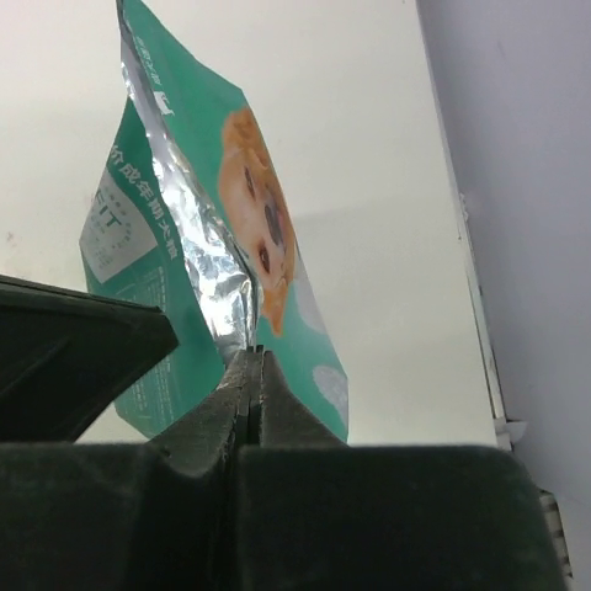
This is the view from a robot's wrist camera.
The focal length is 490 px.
viewer distance to the teal-green bag at column 190, row 237 ... 16 centimetres
the teal-green bag at column 190, row 237 lateral position vs fingertips ... 2 centimetres left
